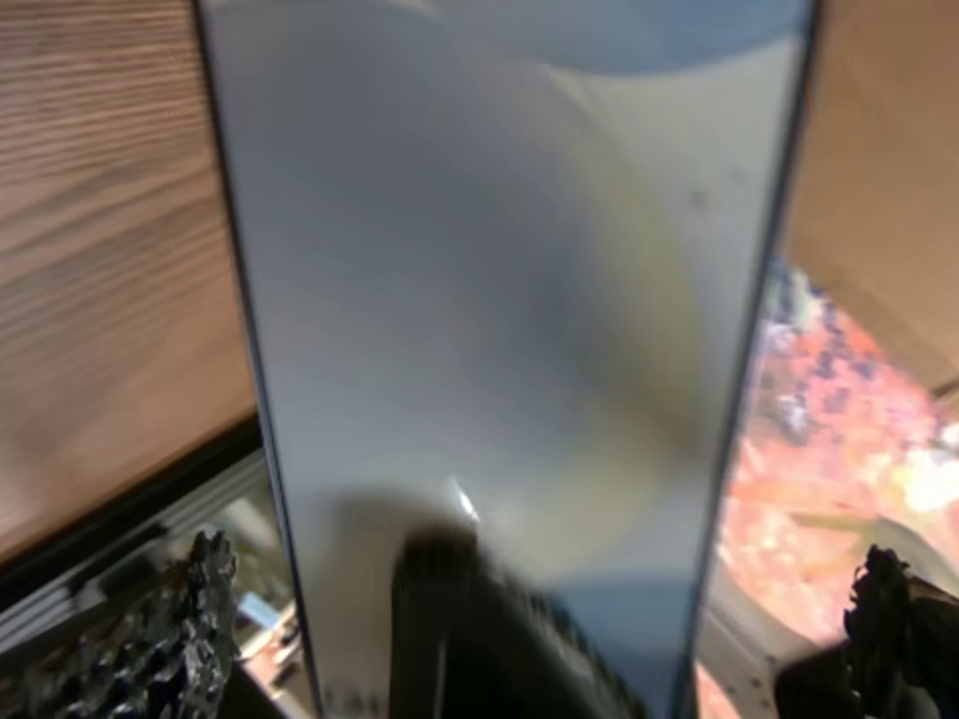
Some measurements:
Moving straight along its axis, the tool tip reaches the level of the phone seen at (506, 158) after 1.3 cm.
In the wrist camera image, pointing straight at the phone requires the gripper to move up.
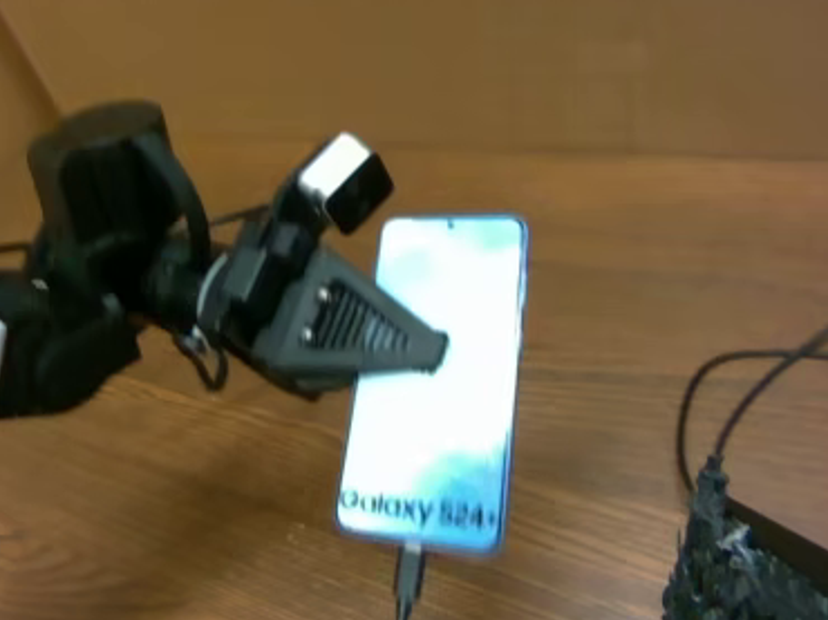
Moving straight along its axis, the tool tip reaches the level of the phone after 18.9 cm.
